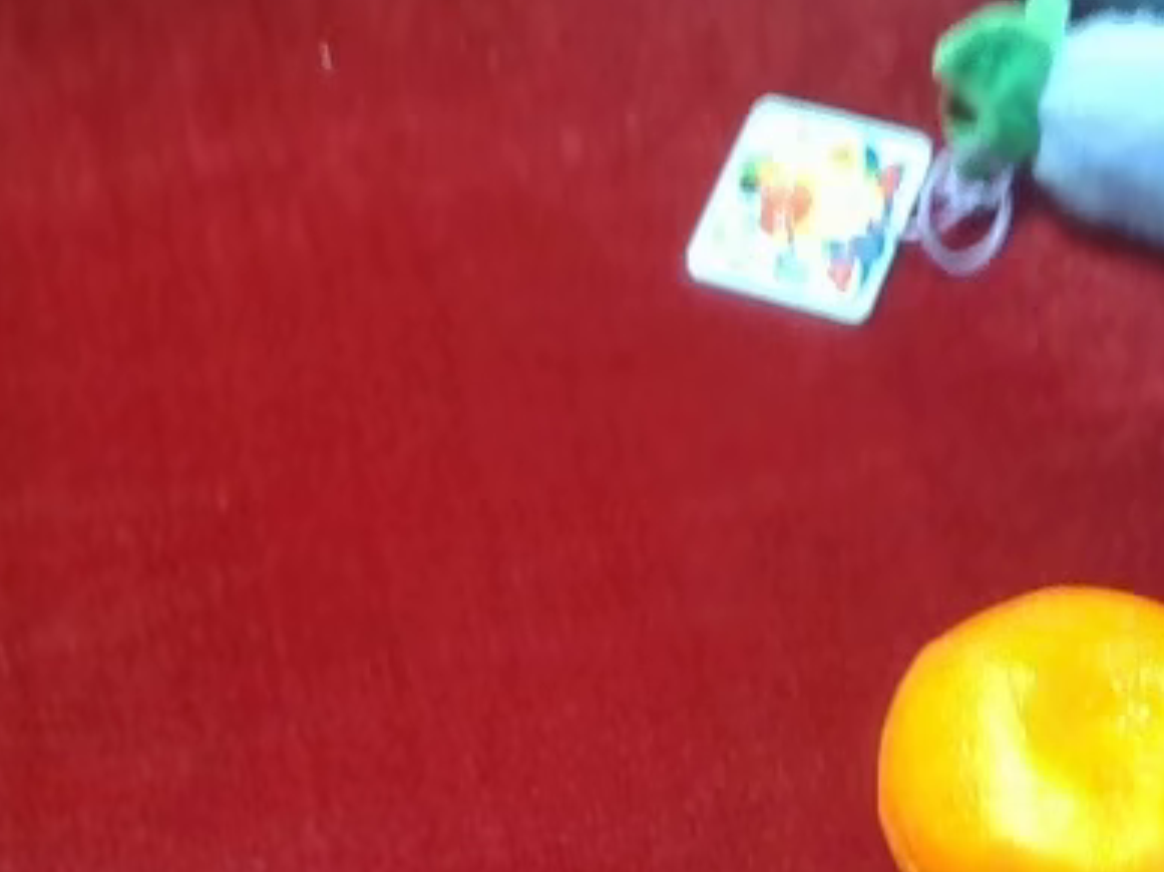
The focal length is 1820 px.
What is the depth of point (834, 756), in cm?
39.5
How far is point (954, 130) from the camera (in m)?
0.460
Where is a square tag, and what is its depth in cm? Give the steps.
Pixel: (810, 208)
Opposite edges: (717, 178), (904, 237)
Apparent size = sqrt((904 - 717)^2 + (237 - 178)^2) = 196 px
Physical size ≈ 5.0 cm
Distance from the camera = focal length * physical size / apparent size = 1820 * 5.0 / 196 = 46.4 cm
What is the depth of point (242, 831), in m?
0.389
